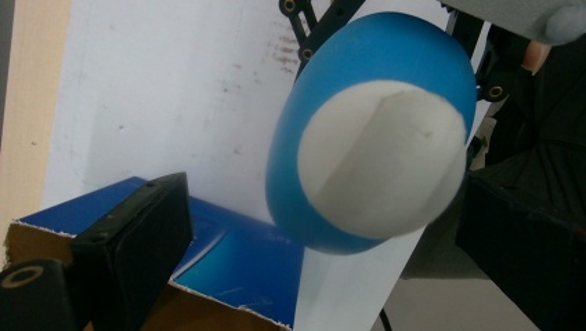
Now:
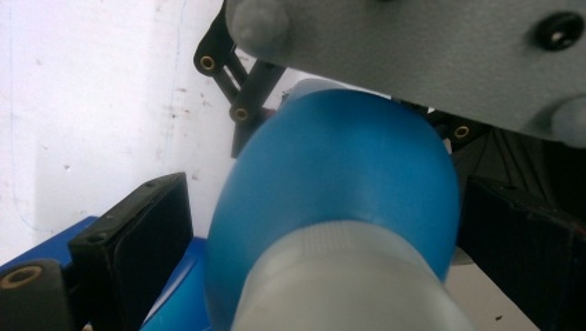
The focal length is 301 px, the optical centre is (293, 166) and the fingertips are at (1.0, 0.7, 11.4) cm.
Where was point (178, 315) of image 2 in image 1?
[213, 271]
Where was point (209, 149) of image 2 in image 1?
[254, 126]
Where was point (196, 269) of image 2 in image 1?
[230, 236]
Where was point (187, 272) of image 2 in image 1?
[220, 238]
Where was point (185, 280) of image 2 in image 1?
[220, 244]
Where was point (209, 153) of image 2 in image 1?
[254, 129]
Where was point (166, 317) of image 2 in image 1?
[202, 271]
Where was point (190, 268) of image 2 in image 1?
[222, 235]
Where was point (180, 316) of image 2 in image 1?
[214, 272]
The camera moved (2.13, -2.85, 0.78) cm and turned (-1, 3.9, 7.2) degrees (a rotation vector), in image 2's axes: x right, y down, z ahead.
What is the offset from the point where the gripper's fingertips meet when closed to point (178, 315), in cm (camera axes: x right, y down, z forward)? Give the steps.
Same point in image 1: (213, 271)
Lens distortion: small
Without the rotation = (213, 271) rotated by (1, -3.9, -7.2) degrees = (205, 278)
Disparity in y = 278 − 315 = -37 px
Pixels from centre = 278 − 166 = 112 px
Depth = (focal length × move down − pixels from centre × move ahead) / disparity = (301 × (-2.85) − 112 × 0.78) / (-37) = (-857.85 − 87.36) / (-37) = -945.21 / (-37) = 25.5 cm
Right of the camera ≈ -9.8 cm
Down from the camera ≈ 12.8 cm
Offset = (right, down, depth) − fingertips = (-9.8, 12.8, 25.5) − (1.0, 0.7, 11.4) = (-10.8, 12.1, 14.1) cm
Between the fingers? no
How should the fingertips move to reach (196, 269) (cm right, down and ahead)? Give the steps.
Same point in image 1: (230, 236)
Lens distortion: small
Without the rotation = (230, 236) rotated by (1, -3.9, -7.2) degrees = (218, 240)
Disparity in y = 240 − 269 = -29 px
Pixels from centre = 240 − 166 = 74 px
Depth = (focal length × move down − pixels from centre × move ahead) / disparity = (301 × (-2.85) − 74 × 0.78) / (-29) = (-857.85 − 57.72) / (-29) = -915.57 / (-29) = 31.6 cm
Right of the camera ≈ -10.2 cm
Down from the camera ≈ 11.0 cm
Offset = (right, down, depth) − fingertips = (-10.2, 11.0, 31.6) − (1.0, 0.7, 11.4) = (-11.2, 10.3, 20.2) cm
Between the fingers? no
